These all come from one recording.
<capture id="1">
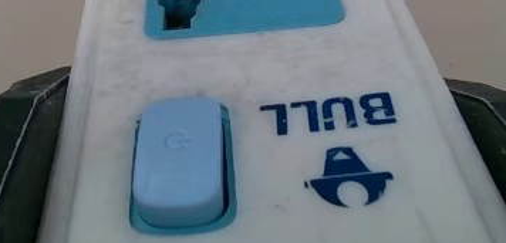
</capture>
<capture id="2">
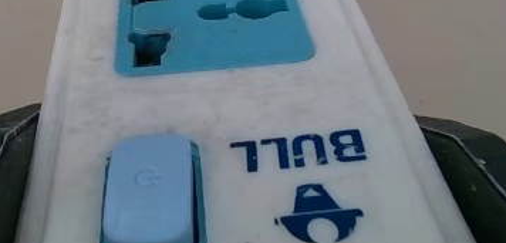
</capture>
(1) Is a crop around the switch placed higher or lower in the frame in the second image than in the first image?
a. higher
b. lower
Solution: b
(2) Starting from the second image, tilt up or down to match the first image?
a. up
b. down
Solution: b
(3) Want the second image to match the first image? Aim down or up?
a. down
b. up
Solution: a
